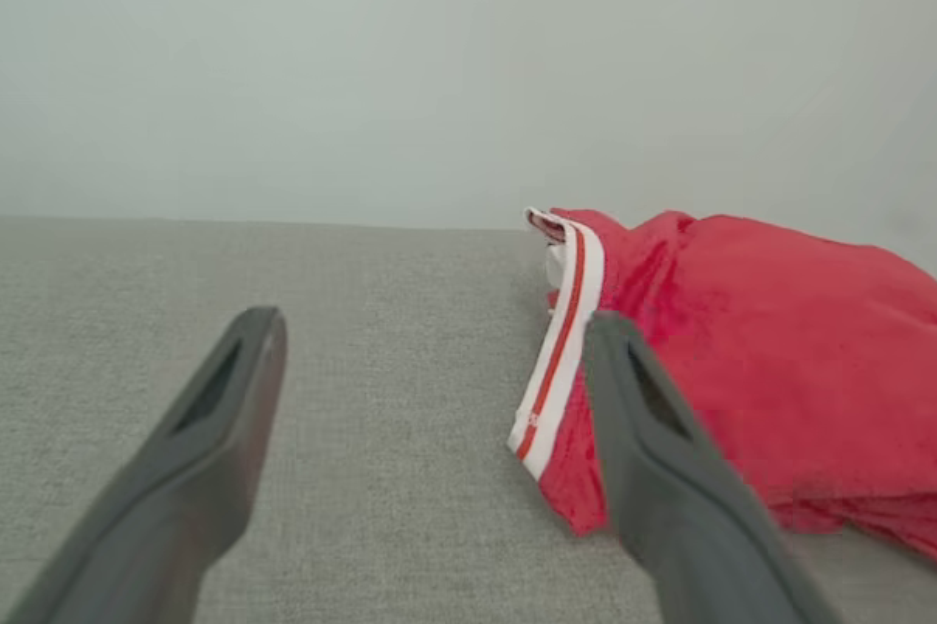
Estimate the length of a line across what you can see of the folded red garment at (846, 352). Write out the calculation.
Actual span ≈ 12.2 cm
Edges: (813, 533), (866, 246)
Span in the image = √((866 - 813)² + (533 - 246)²) = 292 px
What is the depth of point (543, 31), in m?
0.644
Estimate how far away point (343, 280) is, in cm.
40.4
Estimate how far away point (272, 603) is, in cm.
23.3
